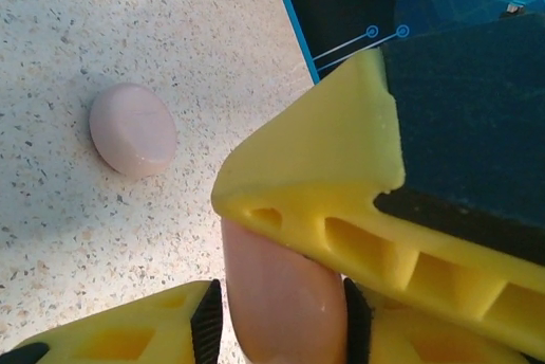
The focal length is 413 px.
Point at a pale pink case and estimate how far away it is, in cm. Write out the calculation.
Pixel: (133, 129)
Edge pixels: (114, 86), (150, 175)
Span in the image = √((150 - 114)² + (175 - 86)²) = 96 px
True span ≈ 4.6 cm
Depth = focal length × true span / span in the image = 413 × 4.6 / 96 = 19.8 cm
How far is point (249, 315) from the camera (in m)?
0.07
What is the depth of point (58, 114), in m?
0.19
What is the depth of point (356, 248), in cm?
6.4
